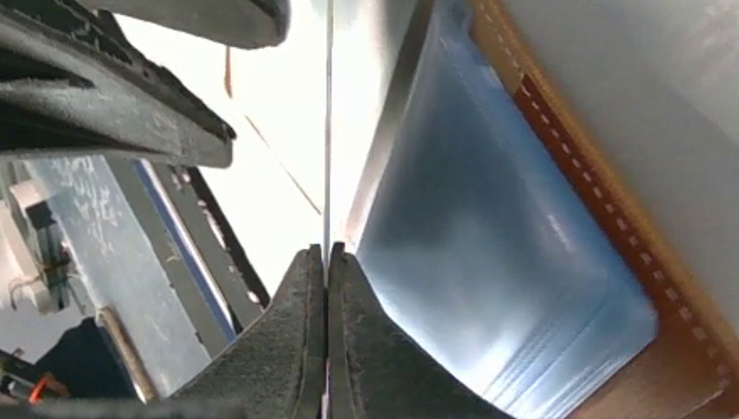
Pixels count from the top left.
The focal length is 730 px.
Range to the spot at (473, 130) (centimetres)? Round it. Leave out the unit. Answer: 13
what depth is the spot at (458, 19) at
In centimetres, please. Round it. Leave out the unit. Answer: 13
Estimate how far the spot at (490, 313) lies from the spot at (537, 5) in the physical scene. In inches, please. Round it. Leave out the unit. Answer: 2
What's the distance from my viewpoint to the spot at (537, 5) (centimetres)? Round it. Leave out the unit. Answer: 12
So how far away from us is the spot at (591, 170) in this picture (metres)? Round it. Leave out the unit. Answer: 0.12
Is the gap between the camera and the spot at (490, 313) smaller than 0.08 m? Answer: no
